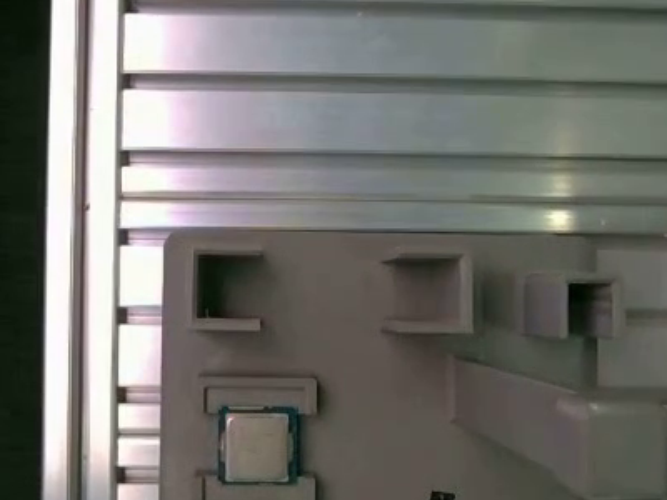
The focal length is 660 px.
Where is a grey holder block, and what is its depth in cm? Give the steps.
Position in the image: (562, 302)
Endpoints: (522, 305), (622, 305)
Size in pixels = 622 - 522 = 100 px
Physical size ≈ 4.4 cm
Depth = focal length * physical size / size in pixels = 660 * 4.4 / 100 = 29.0 cm
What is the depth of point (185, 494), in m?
0.326
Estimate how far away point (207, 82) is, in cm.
34.2
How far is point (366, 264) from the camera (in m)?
0.331
